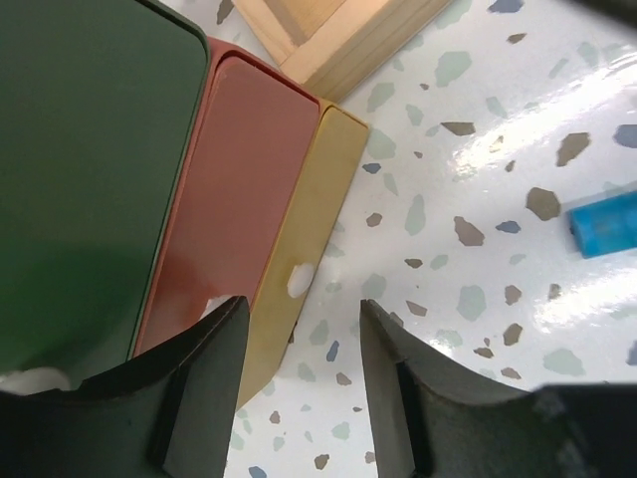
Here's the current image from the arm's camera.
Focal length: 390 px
Query: Locate any coloured boxes with one point.
Result: column 239, row 189
Query: The point at column 185, row 418 further away than the point at column 460, row 184?
Result: No
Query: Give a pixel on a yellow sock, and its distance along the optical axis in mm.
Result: I can't tell, because I don't see any yellow sock.
Query: For this image, is the point at column 373, row 152 less than 200 millimetres away from the camera?
Result: No
